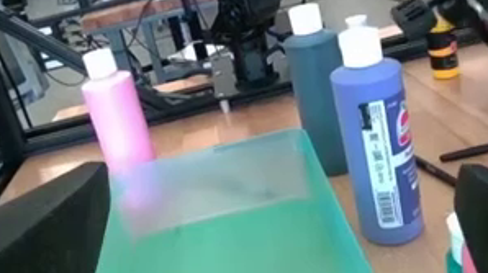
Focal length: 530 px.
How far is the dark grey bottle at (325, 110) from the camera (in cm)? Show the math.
Physical size ≈ 16.5 cm
Opposite edges: (302, 5), (339, 173)
Size in pixels = √((339 − 302)² + (173 − 5)²) = 172 px
Depth = focal length × physical size / size in pixels = 530 × 16.5 / 172 = 50.8 cm
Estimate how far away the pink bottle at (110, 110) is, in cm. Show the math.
Physical size ≈ 4.8 cm
Opposite edges: (90, 117), (138, 102)
Size in pixels = √((138 − 90)² + (117 − 102)²) = 50 px
Depth = focal length × physical size / size in pixels = 530 × 4.8 / 50 = 50.9 cm
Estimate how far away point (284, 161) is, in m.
0.459
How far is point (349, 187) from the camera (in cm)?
49.1
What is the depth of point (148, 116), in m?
0.762
